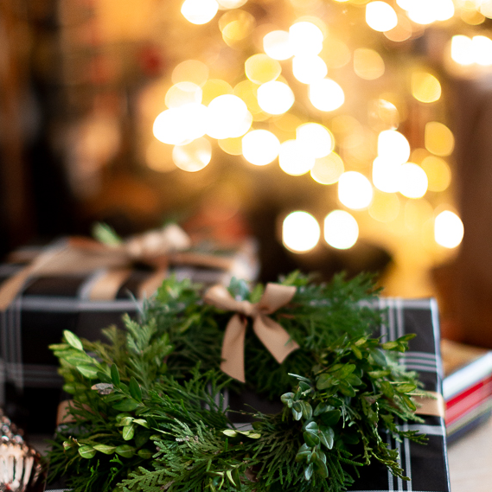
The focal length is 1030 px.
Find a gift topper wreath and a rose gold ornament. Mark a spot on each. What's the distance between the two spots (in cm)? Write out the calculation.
Gift topper wreath: at (188, 420), depth ≈ 73.9 cm
Rose gold ornament: at (3, 488), depth ≈ 73.4 cm
Difference across the image ≈ 14.0 cm
Depth difference = 73.9 - 73.4 = 0.5 cm
Total distance = √(difference across the image² + depth difference²) = √(14.0² + 0.5²) = 14.0 cm
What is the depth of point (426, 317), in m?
0.832
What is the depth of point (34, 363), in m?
0.912
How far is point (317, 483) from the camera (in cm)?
69.9
